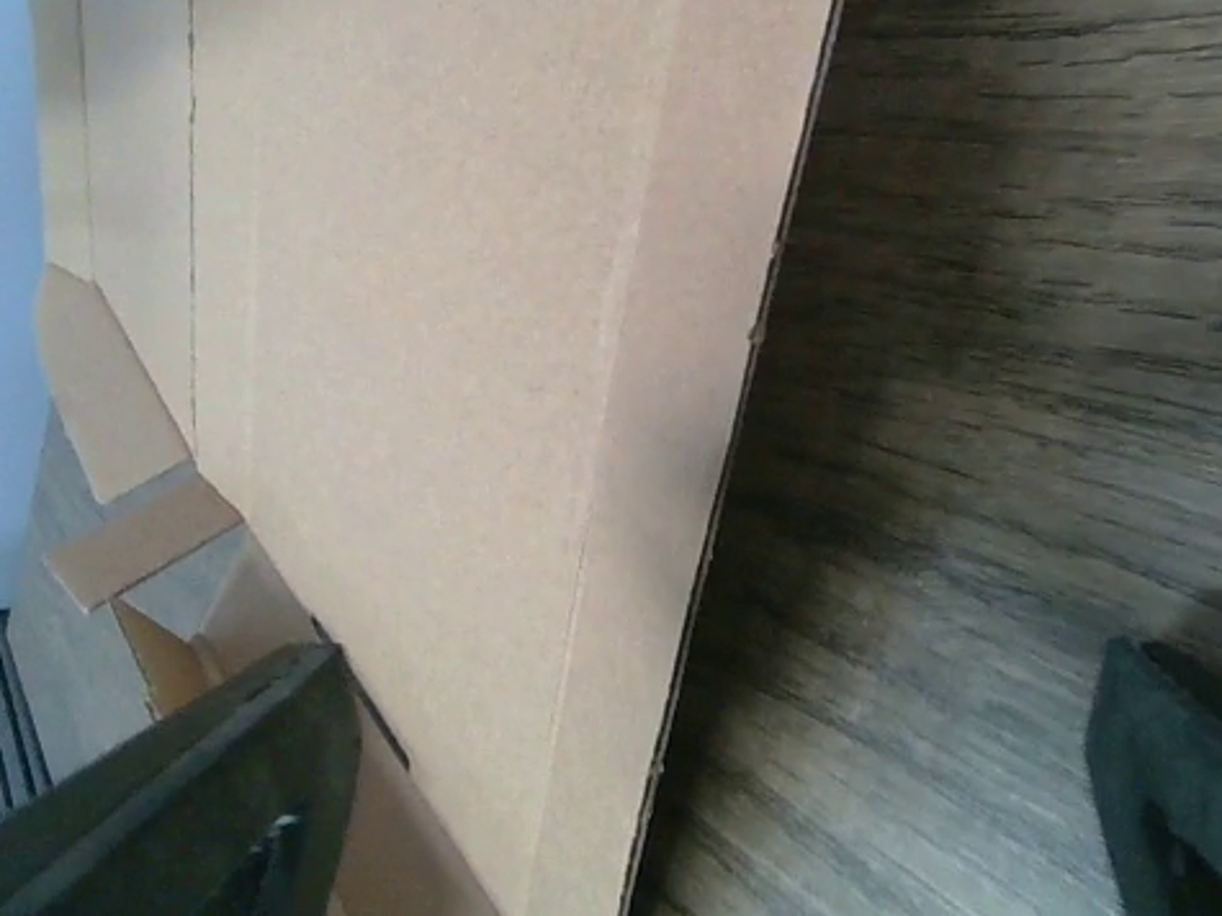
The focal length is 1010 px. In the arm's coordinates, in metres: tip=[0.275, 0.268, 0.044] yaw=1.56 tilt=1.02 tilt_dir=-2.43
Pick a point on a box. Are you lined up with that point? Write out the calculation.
Box: at (459, 11)
Where the gripper would land, going straight down: (929, 685)
Gap right in the image ≈ -0.051 m
Gap up in the image ≈ 0.095 m
Image right, in the arm's axes = (cos(yaw), sin(yaw)) = (cos(1.56), sin(1.56)) = (0.011, 1.000)
Image up, in the arm's axes = (-sin(yaw), cos(yaw)) = (-1.000, 0.011)
Move = gap right · image right + gap up · image up = -0.051 · (0.011, 1.000) + 0.095 · (-1.000, 0.011) = (-0.096, -0.050) m
New position = tip + move = (0.275, 0.268) + (-0.096, -0.050) = (0.179, 0.218) m
Distance to move = √((-0.096)² + (-0.050)²) = 0.108 m
Lined up (within 0.02 m)? 0.108 ≥ 0.02, so no
